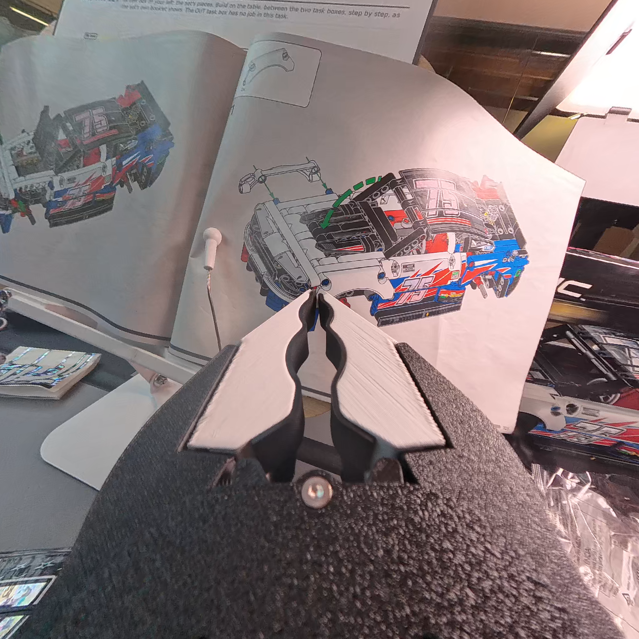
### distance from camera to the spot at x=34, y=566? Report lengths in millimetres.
148mm.

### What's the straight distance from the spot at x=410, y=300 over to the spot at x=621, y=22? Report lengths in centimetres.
21.8cm.

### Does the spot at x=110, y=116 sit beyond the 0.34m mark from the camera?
No.

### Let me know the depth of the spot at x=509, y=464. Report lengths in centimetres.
6.0cm.

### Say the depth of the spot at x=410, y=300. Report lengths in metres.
0.159m.

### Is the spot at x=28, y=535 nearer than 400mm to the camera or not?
Yes.

